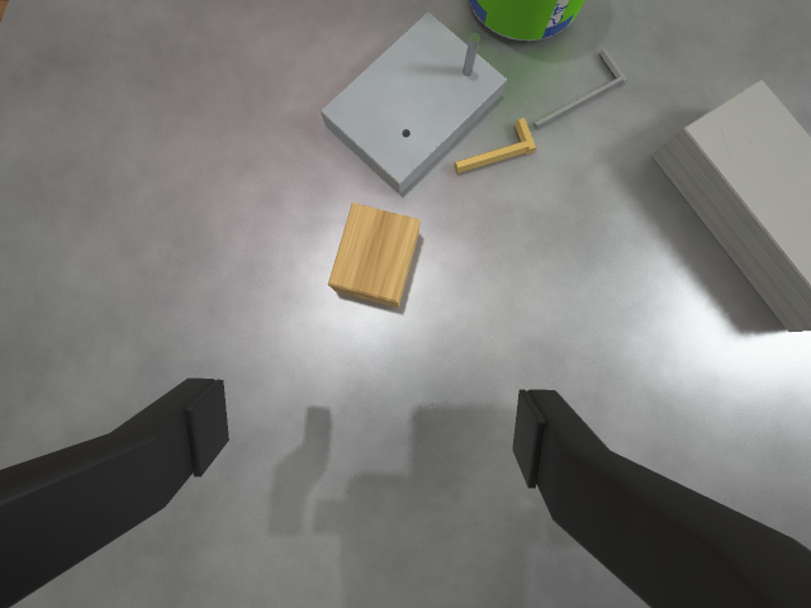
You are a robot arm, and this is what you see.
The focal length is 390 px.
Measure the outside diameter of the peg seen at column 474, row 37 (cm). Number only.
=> 0.6
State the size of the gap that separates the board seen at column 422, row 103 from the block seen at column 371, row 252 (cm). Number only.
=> 2.0
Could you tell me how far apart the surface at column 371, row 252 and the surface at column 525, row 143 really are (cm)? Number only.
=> 11.4
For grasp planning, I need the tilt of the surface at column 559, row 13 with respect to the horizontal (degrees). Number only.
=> 90
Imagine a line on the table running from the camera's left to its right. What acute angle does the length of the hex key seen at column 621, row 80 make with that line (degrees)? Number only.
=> 29
